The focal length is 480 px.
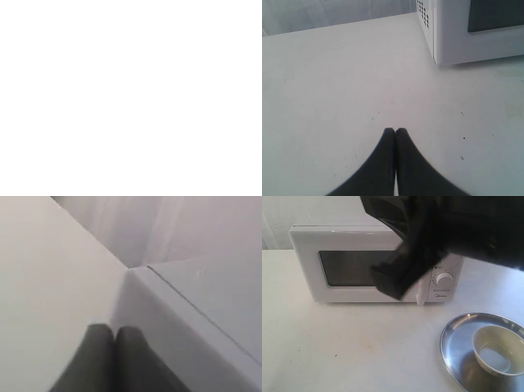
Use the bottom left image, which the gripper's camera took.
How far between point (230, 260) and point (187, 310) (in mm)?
169

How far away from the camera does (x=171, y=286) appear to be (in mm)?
504

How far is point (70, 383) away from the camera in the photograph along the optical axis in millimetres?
89

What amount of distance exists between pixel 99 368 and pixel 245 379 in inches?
13.05

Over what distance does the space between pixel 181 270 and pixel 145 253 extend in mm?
526

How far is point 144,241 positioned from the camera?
1.058 metres

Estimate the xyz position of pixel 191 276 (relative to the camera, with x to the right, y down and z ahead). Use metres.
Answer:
(0.067, -0.020, 0.535)

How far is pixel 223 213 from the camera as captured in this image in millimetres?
897

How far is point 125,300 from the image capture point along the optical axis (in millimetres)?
514

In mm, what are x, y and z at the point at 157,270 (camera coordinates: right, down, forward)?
(30, -27, 526)

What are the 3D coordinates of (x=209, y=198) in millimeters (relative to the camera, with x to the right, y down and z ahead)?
(152, -185, 913)

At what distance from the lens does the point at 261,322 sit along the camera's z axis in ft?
1.626

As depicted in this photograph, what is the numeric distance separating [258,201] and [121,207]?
0.357m

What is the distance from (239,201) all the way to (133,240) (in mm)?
295

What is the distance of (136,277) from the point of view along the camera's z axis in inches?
19.57

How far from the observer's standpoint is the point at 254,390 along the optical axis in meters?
0.400

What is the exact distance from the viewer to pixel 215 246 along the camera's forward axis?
927 millimetres
